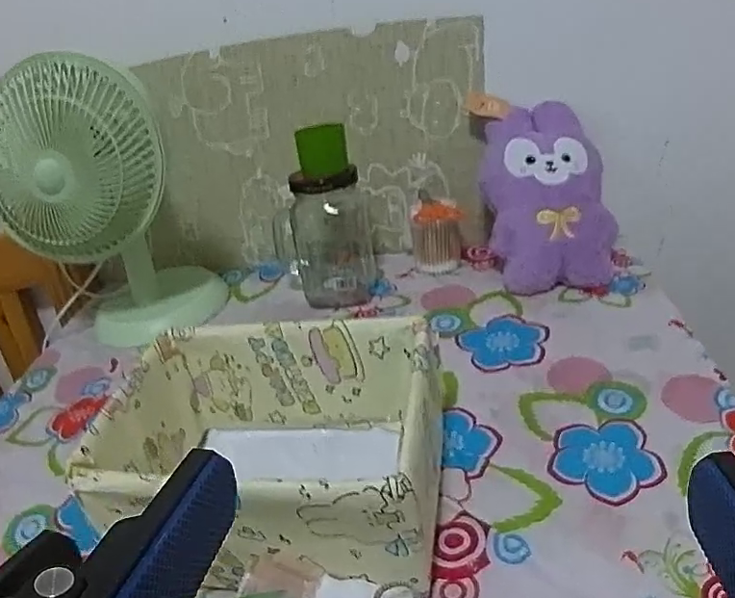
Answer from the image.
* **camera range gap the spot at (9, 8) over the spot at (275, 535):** 35.2cm
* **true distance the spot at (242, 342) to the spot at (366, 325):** 9.0cm
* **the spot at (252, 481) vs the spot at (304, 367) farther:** The spot at (304, 367)
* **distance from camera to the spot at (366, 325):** 39.1cm
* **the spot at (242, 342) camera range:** 41.0cm
